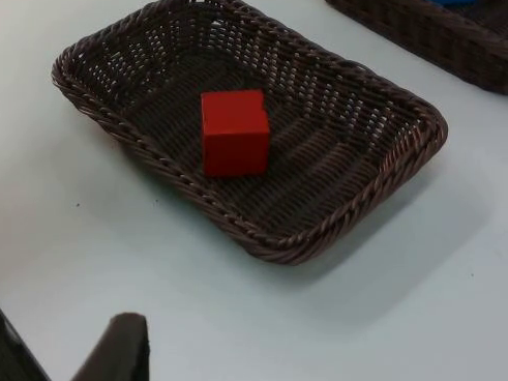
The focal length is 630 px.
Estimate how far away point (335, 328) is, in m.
0.429
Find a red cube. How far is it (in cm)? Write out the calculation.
Position in the image: (234, 133)
Endpoints: (232, 91), (238, 176)
Span in pixels = sqrt((238 - 232)^2 + (176 - 91)^2) = 85 px
True span: about 6.8 cm
Distance = focal length * true span / span in pixels = 630 * 6.8 / 85 = 50.4 cm
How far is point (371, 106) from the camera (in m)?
0.503
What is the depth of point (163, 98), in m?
0.581
